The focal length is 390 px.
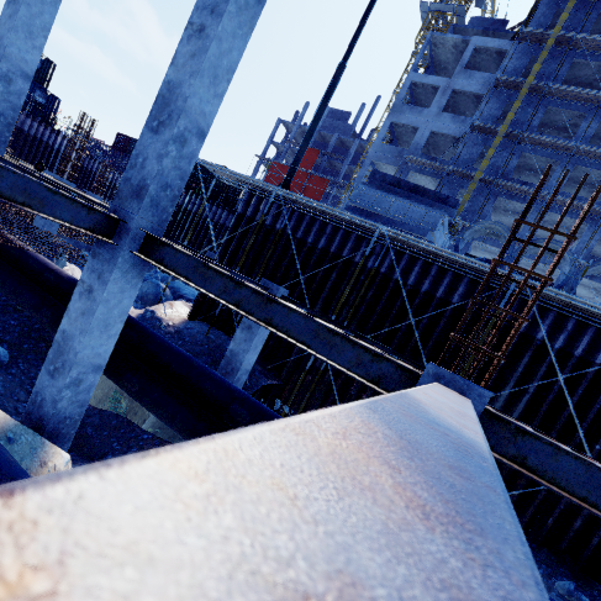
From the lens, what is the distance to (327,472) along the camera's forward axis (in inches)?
16.3

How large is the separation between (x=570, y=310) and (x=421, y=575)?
1353 cm

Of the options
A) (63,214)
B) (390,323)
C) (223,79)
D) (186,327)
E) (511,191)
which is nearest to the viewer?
(63,214)

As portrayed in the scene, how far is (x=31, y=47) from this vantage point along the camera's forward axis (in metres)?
8.03

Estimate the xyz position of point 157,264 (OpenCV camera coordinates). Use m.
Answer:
(-2.10, -0.50, 5.67)

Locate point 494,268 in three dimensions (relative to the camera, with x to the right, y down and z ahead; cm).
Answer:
(181, -28, 392)

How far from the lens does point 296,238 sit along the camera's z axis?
15.3 metres

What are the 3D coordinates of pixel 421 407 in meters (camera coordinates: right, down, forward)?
(0.41, 0.37, 1.35)

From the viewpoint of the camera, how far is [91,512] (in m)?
0.20

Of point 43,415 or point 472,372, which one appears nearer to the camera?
point 472,372

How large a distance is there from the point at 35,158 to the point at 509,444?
3794 cm

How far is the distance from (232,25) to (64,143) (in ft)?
112

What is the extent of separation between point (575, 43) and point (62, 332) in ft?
145

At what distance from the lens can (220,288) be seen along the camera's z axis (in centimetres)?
526

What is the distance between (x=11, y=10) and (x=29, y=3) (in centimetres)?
38

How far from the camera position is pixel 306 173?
225ft

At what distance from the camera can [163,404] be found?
738 centimetres

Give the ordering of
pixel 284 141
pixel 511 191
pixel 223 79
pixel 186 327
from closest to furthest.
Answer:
1. pixel 223 79
2. pixel 186 327
3. pixel 511 191
4. pixel 284 141

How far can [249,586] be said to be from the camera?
20cm

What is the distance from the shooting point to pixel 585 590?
9915 millimetres

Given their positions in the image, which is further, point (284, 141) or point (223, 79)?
point (284, 141)

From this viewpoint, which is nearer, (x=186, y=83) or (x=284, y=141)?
(x=186, y=83)

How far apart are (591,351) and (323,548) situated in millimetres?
13857
